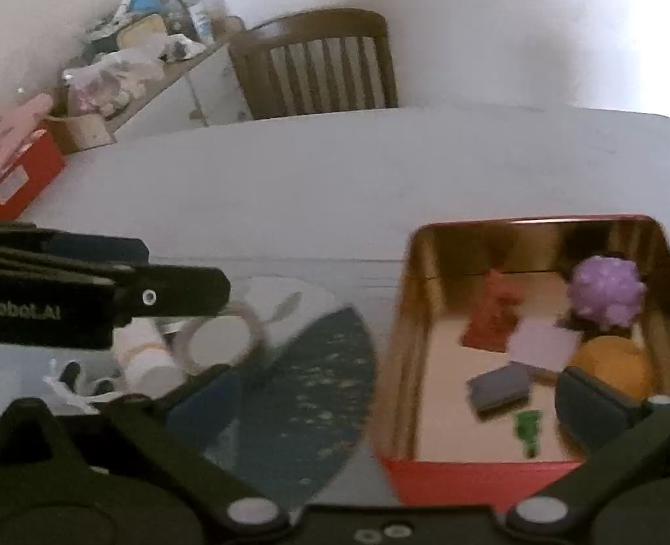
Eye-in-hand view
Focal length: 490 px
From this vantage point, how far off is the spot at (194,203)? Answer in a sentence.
The camera is 584 mm from the spot at (194,203).
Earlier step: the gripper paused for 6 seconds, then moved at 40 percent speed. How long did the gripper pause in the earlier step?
It paused for 6 seconds.
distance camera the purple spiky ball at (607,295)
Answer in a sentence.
The camera is 269 mm from the purple spiky ball at (607,295).
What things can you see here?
I can see black gripper parts, a pale table, a red-sided box holding a purple knobbly ball, an orange round object, blocks and a small green figure, plus a wooden chair and a cluttered cabinet.
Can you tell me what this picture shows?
A robot gripper is over a pale table with an open red-sided box of small colourful objects, and a wooden chair and a cluttered cabinet stand behind.
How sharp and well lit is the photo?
It's rather soft and grainy, with a bright patch at the upper right and duller light over the table.
